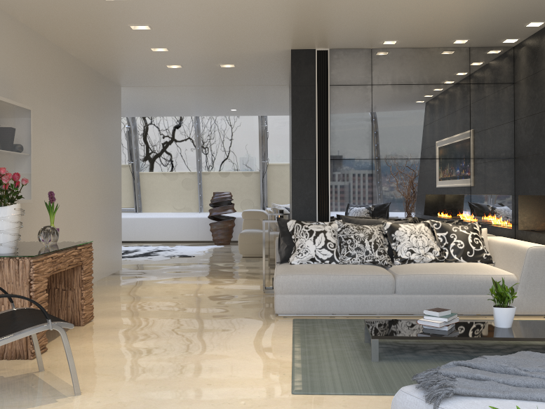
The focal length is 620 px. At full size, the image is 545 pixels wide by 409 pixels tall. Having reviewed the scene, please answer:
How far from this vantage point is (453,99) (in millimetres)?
7311

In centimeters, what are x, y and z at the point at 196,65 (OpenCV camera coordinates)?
(-102, -185, 823)

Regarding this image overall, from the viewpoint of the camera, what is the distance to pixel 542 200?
7211 mm

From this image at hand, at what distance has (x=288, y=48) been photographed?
286 inches

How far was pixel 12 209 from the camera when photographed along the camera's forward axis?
182 inches

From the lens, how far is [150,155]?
15.2 metres

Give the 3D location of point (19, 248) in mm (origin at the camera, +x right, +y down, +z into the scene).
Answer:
(-2073, 362, 5068)

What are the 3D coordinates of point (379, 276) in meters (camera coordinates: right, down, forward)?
(1.03, 0.68, 5.99)

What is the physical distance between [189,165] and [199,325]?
9895 mm

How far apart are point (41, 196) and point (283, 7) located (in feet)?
10.5

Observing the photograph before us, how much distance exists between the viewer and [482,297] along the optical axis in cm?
596

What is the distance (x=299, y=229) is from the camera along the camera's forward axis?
21.9ft

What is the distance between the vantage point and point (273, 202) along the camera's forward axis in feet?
50.6

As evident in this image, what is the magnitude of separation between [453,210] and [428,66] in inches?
67.5

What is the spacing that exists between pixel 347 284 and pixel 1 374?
3142 mm

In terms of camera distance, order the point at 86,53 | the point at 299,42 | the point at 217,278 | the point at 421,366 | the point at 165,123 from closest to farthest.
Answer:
the point at 421,366 < the point at 299,42 < the point at 86,53 < the point at 217,278 < the point at 165,123

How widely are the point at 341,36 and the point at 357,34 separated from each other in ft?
0.61

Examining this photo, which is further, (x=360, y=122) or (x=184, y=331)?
(x=360, y=122)

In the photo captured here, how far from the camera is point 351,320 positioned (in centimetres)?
582

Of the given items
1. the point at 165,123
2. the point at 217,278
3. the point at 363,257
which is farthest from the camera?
the point at 165,123

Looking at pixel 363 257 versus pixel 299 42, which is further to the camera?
pixel 299 42

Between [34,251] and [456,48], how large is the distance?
5.21m
